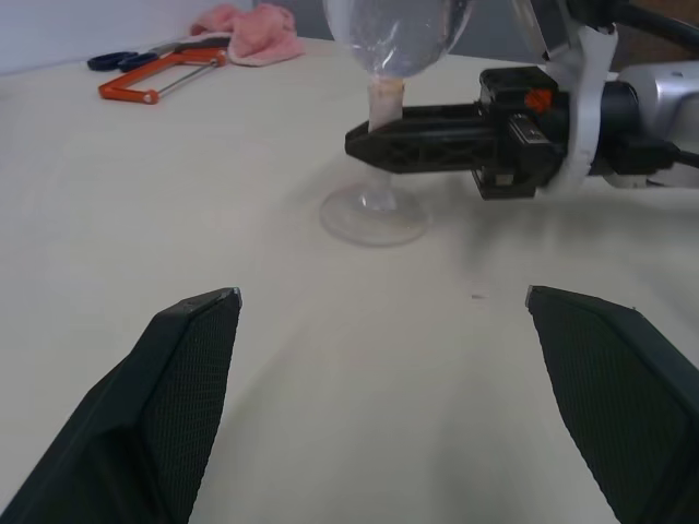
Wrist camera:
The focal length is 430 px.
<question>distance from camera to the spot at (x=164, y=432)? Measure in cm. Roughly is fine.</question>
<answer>About 6 cm</answer>
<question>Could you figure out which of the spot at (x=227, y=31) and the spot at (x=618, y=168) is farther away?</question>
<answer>The spot at (x=227, y=31)</answer>
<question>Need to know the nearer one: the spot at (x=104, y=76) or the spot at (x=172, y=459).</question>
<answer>The spot at (x=172, y=459)</answer>
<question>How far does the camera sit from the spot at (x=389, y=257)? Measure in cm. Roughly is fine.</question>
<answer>About 24 cm</answer>
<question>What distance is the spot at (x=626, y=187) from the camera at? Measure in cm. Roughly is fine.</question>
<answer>About 23 cm</answer>
